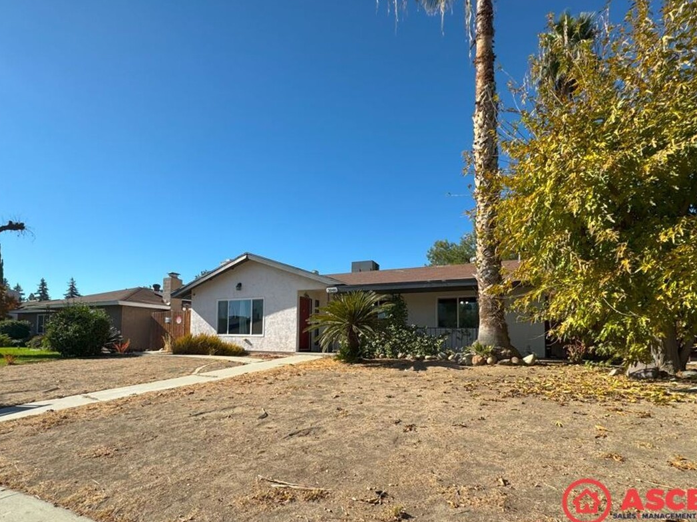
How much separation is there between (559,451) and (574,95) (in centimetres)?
634

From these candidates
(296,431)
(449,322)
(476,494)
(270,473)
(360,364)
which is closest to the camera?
(476,494)

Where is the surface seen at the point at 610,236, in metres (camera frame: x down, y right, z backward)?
(-0.38, 4.02, -6.62)

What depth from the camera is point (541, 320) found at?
9175 millimetres

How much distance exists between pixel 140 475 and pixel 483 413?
4.06 meters

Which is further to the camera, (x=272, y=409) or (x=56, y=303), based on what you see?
(x=56, y=303)

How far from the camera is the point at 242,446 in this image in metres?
4.84

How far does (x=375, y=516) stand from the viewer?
3123mm

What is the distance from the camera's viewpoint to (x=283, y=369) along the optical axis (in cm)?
1128

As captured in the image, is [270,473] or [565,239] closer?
[270,473]

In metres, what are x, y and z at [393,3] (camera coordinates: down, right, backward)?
(-7.57, 1.34, -12.87)

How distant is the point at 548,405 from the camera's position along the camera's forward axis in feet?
20.2

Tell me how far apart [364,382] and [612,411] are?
14.3 feet

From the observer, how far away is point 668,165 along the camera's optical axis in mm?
6179

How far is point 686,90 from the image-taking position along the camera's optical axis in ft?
20.8

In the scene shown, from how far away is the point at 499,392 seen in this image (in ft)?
23.5

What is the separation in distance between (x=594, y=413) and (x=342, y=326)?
23.0 feet

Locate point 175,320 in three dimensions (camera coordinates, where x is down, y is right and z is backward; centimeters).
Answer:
(293, -842, -2160)

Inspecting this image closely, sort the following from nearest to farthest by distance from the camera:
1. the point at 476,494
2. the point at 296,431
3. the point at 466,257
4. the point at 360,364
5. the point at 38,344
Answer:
the point at 476,494, the point at 296,431, the point at 360,364, the point at 38,344, the point at 466,257

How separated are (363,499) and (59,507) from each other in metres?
2.49

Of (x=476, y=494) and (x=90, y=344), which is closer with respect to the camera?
(x=476, y=494)

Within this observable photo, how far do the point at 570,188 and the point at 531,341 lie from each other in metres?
8.77

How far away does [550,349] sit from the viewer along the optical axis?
14.1 metres
